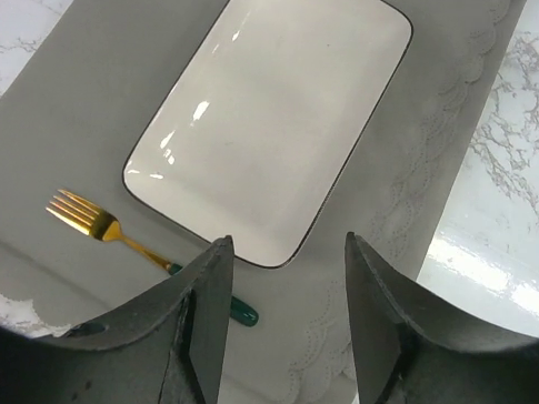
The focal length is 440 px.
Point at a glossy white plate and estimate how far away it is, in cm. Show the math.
Location: (243, 151)
Opposite edges: (189, 64), (350, 150)
Span in the image = √((350 - 189)² + (150 - 64)²) = 183 px
Real span ≈ 15.3 cm
Depth = focal length × real span / span in the image = 440 × 15.3 / 183 = 36.8 cm
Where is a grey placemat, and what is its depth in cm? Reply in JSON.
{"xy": [66, 127], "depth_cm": 37.6}
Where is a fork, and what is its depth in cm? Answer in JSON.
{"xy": [88, 218], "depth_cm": 36.0}
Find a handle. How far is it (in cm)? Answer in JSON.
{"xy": [243, 313], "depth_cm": 34.4}
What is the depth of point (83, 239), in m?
0.357
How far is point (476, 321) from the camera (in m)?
0.078
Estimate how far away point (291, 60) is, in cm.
38.3
